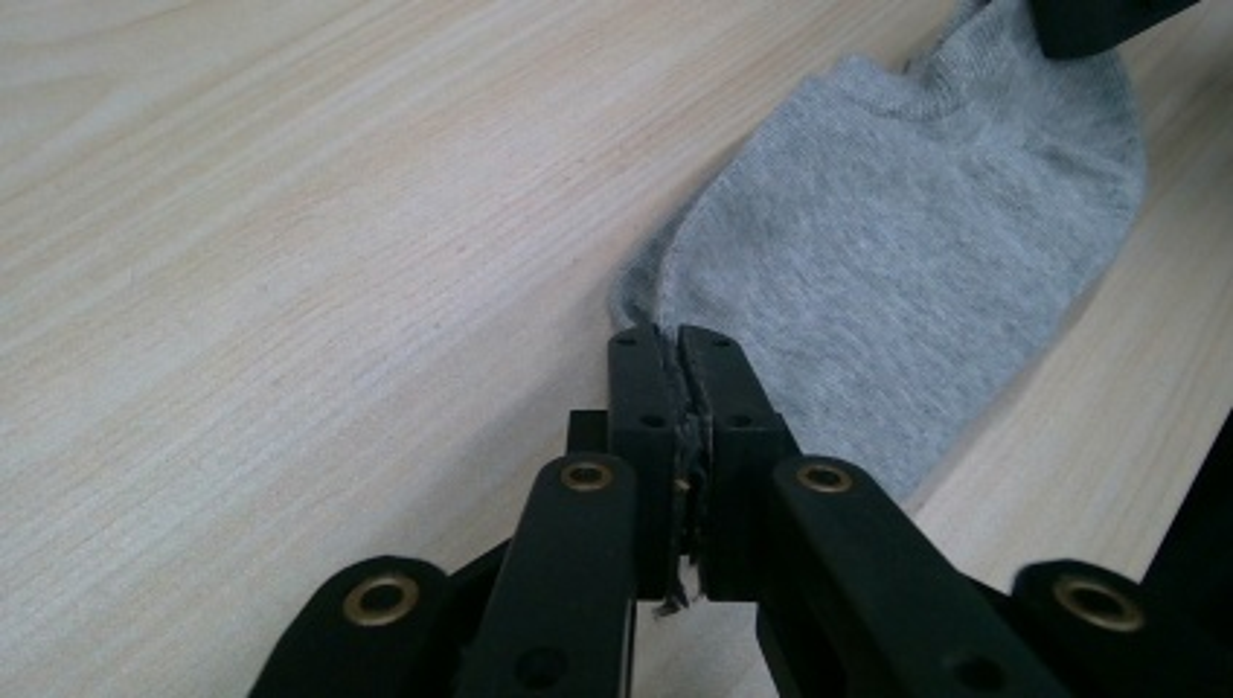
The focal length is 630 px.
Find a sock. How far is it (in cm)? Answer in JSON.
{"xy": [897, 239], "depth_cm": 14.3}
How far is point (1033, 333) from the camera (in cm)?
14.1
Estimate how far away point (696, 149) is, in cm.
16.1
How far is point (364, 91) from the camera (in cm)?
15.4
